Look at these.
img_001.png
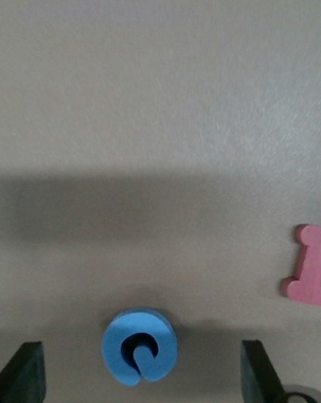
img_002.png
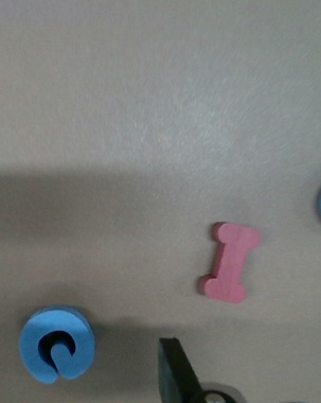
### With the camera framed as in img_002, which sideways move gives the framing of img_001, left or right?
Left.

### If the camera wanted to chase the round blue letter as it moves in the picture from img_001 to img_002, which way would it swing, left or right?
Left.

